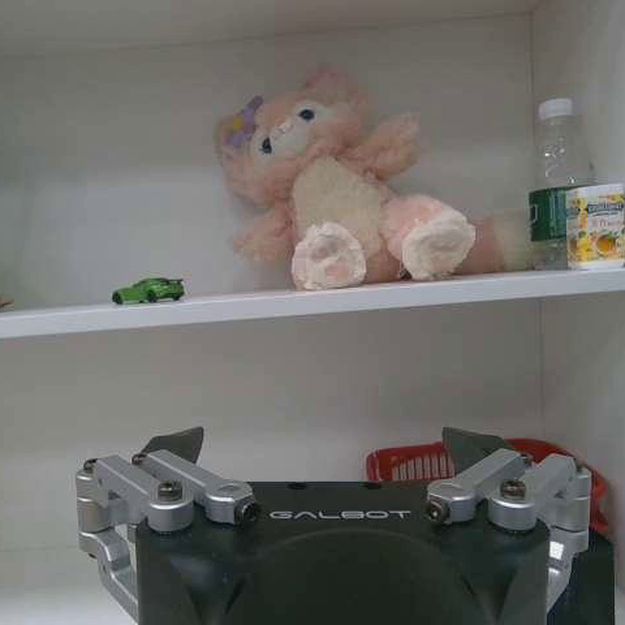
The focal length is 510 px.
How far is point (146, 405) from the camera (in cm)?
70.4
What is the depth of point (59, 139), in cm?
67.1
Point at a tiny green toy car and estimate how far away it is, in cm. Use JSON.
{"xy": [149, 291], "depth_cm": 51.0}
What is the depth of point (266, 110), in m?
0.586
